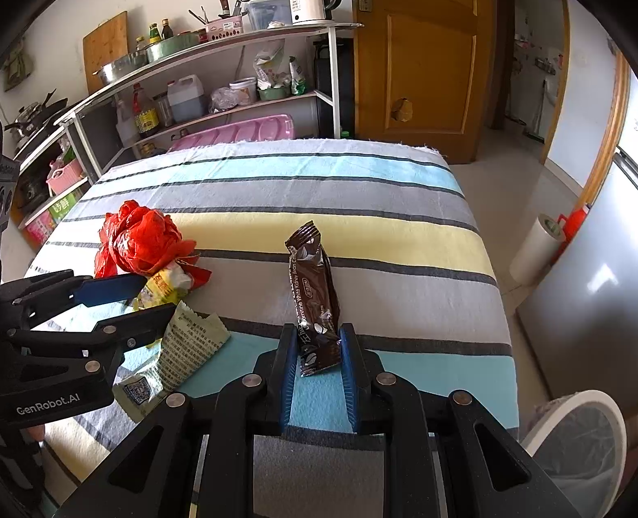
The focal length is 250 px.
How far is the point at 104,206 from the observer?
255 millimetres

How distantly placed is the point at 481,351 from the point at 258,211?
7.54 inches

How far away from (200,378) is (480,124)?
1632 mm

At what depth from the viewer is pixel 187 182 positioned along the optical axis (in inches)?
9.99

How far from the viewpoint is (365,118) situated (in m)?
0.992

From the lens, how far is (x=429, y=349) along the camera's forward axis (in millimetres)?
118

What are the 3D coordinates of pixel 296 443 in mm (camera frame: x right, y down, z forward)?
(-10, 84, 92)

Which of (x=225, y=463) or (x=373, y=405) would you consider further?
(x=373, y=405)

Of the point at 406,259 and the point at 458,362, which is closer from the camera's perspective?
the point at 458,362

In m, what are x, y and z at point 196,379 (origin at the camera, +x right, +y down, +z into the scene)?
(-0.066, 0.065, 0.113)

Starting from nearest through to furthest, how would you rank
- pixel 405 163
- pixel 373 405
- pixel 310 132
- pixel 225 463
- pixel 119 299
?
1. pixel 225 463
2. pixel 373 405
3. pixel 119 299
4. pixel 405 163
5. pixel 310 132

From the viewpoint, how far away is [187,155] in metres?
0.309

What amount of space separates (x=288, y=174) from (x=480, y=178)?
1.415 m

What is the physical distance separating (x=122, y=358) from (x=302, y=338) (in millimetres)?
93

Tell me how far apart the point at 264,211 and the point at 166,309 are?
115 millimetres

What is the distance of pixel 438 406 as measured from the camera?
66 millimetres

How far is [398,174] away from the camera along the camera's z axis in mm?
231

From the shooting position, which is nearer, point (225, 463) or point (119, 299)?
point (225, 463)

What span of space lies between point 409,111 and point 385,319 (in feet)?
3.919

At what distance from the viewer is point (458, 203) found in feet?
0.657

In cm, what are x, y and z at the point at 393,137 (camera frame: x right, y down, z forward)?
(35.9, -59.3, 107.9)

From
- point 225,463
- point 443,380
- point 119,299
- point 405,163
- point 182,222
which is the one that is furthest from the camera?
point 405,163

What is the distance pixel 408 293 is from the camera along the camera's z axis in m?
0.142
